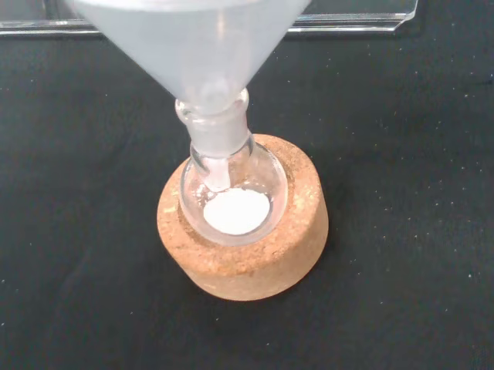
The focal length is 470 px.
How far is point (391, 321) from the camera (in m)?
0.199
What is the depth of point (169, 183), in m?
0.235
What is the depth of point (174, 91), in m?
0.147
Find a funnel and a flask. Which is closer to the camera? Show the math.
Funnel: at (193, 45), depth ≈ 11.3 cm
Flask: at (230, 193), depth ≈ 20.5 cm
Depths: 11.3 < 20.5
Answer: funnel
